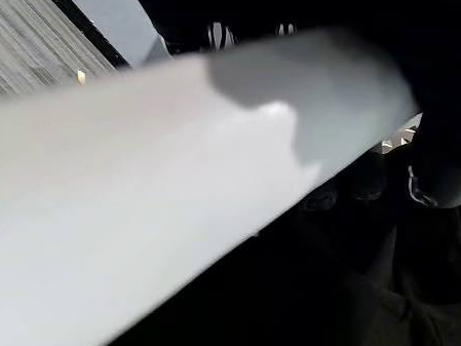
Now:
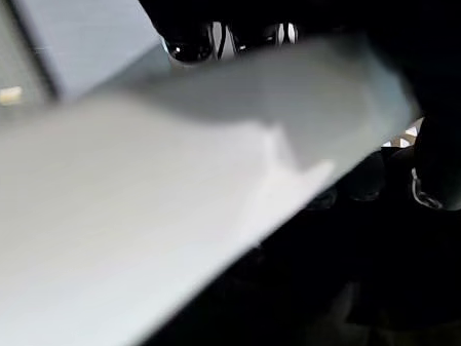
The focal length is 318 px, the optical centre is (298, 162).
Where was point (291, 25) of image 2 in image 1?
on the gripper
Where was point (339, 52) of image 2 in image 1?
moved
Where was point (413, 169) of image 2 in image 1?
on the gripper
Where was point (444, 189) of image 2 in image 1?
on the gripper
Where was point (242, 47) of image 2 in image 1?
on the gripper
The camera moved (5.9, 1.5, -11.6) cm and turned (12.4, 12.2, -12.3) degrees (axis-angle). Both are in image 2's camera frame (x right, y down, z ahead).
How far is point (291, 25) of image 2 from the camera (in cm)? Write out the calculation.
In image 1: it moves with the camera, so can't triangulate
Depth ~ 7.9 cm
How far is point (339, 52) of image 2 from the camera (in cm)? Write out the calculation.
In image 1: it moved, so can't triangulate
Depth ~ 8.3 cm
